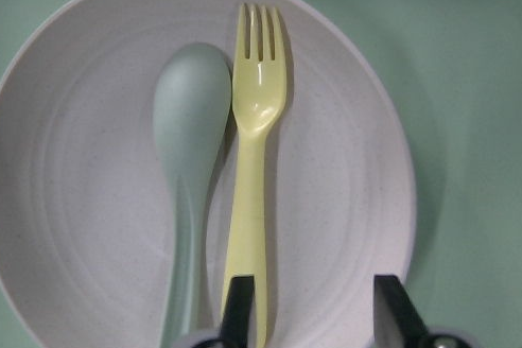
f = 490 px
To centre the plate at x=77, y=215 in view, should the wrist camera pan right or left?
left

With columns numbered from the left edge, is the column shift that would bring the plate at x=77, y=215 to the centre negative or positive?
positive

